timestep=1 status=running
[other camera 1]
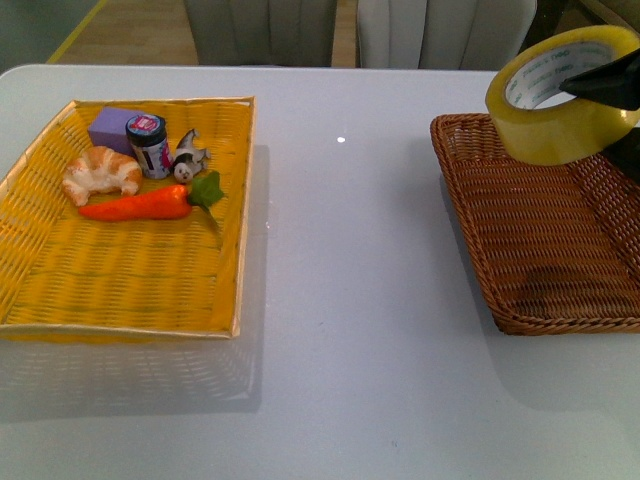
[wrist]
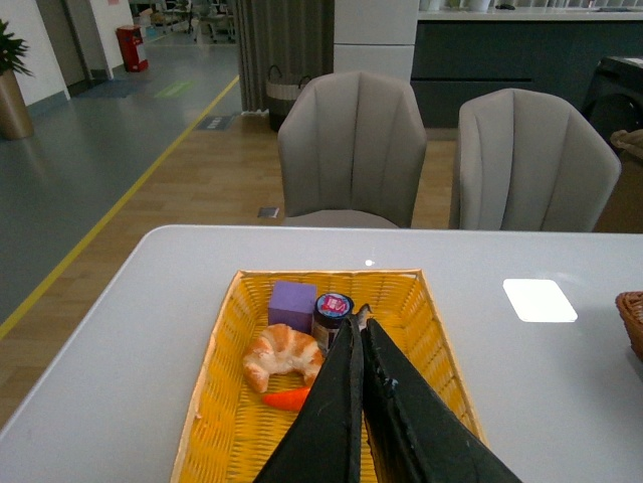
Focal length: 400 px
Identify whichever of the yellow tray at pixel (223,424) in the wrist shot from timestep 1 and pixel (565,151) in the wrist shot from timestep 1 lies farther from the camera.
pixel (565,151) in the wrist shot from timestep 1
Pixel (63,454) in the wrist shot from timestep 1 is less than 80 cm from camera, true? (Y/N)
Y.
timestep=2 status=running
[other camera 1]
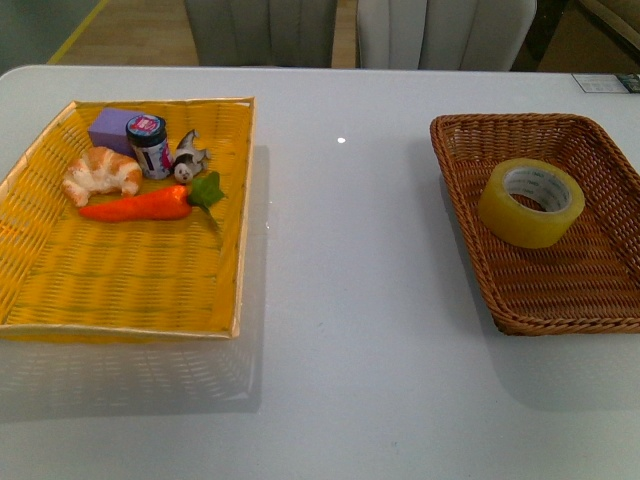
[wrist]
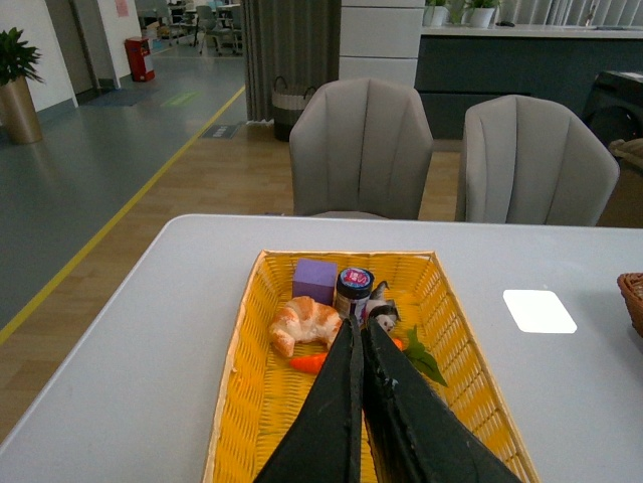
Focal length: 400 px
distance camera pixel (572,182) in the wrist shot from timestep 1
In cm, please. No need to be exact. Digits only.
116
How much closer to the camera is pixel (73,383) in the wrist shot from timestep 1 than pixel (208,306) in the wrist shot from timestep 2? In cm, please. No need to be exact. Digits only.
11
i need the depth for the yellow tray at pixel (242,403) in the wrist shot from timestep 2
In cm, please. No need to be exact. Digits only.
42
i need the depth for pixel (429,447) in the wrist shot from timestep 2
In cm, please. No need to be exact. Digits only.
6
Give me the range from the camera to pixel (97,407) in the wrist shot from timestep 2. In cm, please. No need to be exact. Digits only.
47
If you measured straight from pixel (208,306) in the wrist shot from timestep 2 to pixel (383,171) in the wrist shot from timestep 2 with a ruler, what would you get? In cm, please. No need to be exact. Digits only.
84
